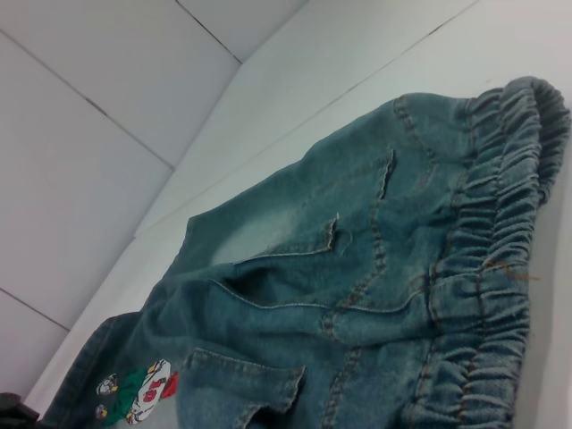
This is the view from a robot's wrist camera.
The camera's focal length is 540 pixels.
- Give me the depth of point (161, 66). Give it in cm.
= 118.1
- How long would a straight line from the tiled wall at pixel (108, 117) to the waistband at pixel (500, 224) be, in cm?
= 95.4
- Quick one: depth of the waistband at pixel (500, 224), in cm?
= 25.8
